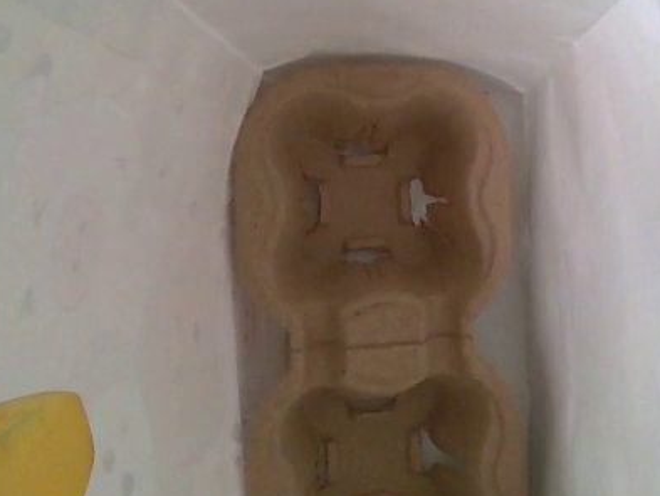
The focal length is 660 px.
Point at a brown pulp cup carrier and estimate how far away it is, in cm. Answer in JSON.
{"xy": [370, 185], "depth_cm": 27.9}
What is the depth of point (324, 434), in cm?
27.3
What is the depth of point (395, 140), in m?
0.272
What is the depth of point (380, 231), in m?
0.277
